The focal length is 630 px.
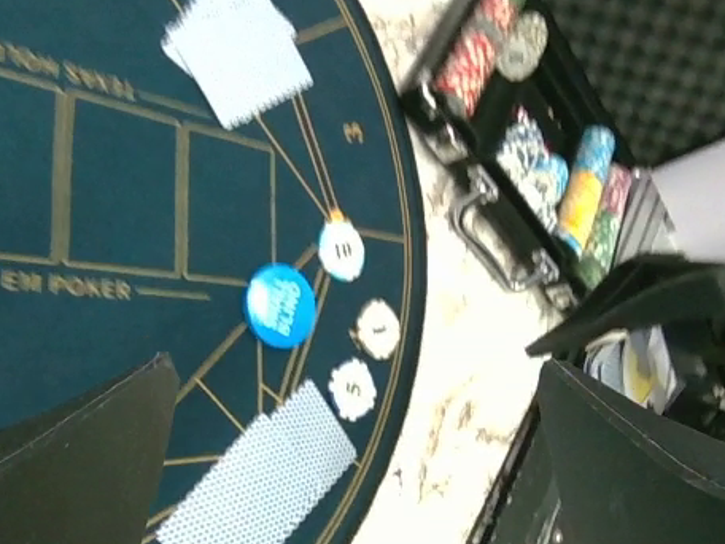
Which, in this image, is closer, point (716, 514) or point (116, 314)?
point (716, 514)

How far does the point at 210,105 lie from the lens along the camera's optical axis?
1.232 ft

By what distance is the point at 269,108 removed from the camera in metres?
0.41

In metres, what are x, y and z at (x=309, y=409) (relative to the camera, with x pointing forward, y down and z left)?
(0.386, 0.085, 0.033)

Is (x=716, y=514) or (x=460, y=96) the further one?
(x=460, y=96)

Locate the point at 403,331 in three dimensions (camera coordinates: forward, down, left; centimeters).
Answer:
(45.5, 4.4, -3.0)

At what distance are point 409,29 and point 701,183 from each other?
47.7 centimetres

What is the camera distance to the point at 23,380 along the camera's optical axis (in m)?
0.28

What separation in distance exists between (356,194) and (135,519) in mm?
341

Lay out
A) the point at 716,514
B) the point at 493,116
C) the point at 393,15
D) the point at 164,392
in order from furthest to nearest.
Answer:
the point at 493,116, the point at 393,15, the point at 164,392, the point at 716,514

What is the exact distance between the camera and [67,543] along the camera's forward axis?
9.8 centimetres

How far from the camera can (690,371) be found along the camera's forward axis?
0.34 meters

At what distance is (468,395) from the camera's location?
503 mm

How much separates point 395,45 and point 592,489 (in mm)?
459

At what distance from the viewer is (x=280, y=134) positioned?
1.339 feet

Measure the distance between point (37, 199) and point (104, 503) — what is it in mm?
232

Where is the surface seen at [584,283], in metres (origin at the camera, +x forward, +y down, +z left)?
(0.580, 0.011, -0.209)

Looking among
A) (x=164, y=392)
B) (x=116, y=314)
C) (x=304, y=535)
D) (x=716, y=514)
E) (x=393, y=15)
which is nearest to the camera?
(x=716, y=514)

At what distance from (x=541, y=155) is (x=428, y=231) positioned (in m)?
0.16

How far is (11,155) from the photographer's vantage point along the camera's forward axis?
29.7cm

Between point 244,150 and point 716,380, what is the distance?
30.2 cm

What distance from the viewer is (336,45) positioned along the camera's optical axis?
457 mm

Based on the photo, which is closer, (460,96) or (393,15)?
(460,96)
